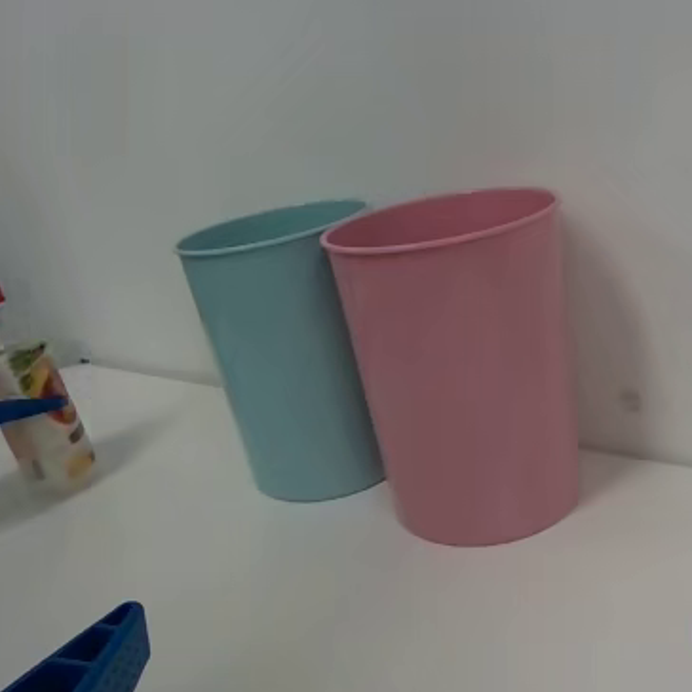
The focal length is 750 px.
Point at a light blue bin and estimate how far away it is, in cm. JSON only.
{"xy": [284, 350], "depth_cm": 57.1}
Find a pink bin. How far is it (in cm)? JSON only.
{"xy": [462, 362], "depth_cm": 47.0}
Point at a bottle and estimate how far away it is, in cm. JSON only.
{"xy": [37, 428], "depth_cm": 71.2}
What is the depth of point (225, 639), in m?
0.49
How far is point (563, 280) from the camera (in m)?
0.57
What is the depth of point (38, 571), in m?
0.61
